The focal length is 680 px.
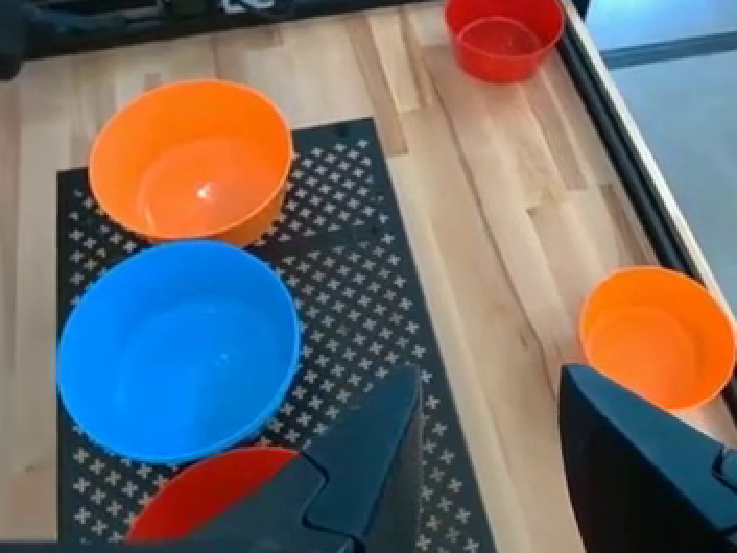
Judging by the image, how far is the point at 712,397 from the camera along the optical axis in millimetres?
466

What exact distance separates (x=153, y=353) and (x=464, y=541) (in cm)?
19.9

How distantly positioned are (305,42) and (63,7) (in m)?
0.253

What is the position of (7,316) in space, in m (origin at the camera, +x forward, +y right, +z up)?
(0.582, -0.289, -0.032)

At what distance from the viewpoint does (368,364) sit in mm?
403

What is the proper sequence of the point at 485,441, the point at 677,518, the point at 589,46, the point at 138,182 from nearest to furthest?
the point at 677,518, the point at 138,182, the point at 485,441, the point at 589,46

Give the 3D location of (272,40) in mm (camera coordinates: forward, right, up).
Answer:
(731, -98, 246)

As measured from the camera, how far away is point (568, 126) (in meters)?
0.656

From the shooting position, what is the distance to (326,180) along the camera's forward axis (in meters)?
0.468

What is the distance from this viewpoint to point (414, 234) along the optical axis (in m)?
0.601

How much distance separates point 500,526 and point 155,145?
0.351 meters

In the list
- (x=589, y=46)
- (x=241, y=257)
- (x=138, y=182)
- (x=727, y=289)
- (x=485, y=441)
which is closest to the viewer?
(x=241, y=257)

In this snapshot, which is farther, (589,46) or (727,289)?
(727,289)

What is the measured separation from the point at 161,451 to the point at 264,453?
57mm

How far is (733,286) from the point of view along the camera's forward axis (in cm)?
147.3

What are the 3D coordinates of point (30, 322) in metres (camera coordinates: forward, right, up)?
(0.578, -0.270, -0.037)

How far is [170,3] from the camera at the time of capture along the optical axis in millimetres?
708

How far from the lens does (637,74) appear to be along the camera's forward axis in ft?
5.973

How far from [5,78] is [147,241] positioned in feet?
0.649

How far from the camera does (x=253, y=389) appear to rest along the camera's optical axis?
1.207 ft

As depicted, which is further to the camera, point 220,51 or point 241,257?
point 220,51

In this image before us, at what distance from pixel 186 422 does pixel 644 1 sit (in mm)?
2058

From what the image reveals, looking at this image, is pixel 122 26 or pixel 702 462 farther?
pixel 122 26
